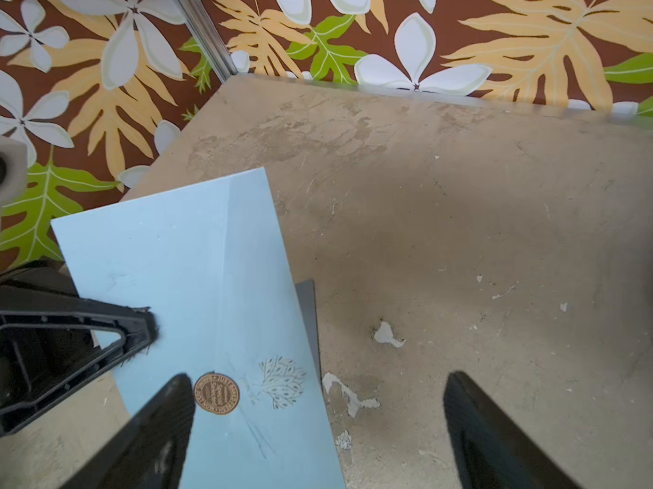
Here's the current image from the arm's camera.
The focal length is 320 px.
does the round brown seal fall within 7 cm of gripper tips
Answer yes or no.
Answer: no
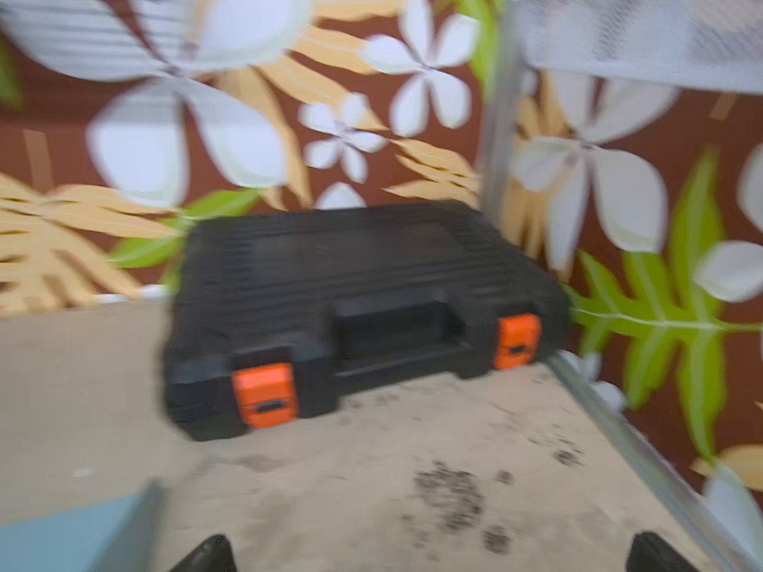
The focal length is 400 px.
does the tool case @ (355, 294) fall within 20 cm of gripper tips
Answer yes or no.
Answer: no
